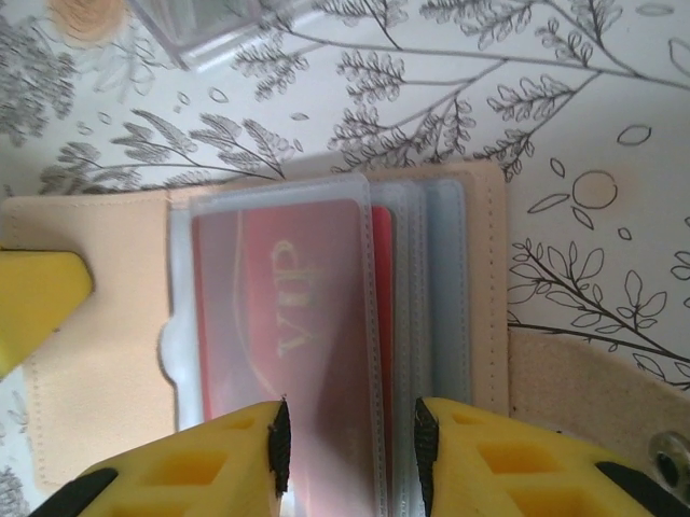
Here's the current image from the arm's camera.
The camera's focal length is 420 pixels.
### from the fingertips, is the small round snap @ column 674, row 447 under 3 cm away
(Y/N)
N

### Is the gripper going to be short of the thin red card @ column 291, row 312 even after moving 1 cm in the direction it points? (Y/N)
Y

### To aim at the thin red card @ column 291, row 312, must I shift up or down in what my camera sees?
Up

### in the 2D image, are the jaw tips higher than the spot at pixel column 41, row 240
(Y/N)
N

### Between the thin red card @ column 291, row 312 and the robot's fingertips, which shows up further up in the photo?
The thin red card @ column 291, row 312

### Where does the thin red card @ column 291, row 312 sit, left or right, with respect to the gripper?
Left

